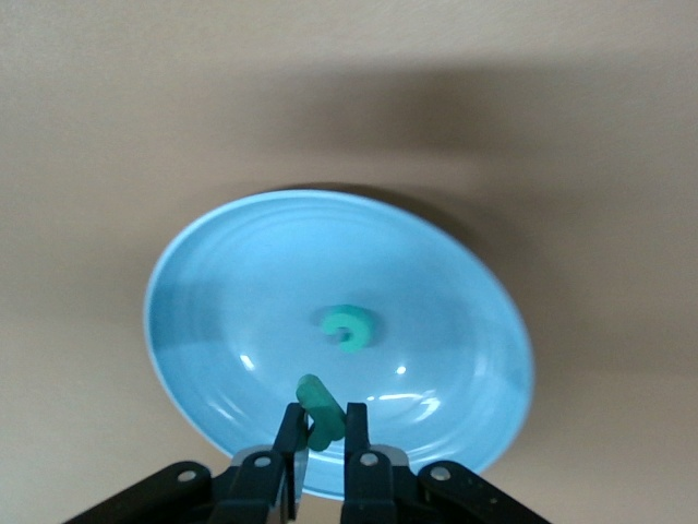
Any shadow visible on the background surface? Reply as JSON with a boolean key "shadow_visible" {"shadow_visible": true}
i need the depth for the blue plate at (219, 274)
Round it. about 9 in
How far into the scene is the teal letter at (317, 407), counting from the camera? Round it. about 6 in
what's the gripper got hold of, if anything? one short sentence It's holding a small green piece between its fingers.
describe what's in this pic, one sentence A black two-finger gripper holds a green piece over a shiny blue plate with a curved teal piece on it, on a plain beige surface.
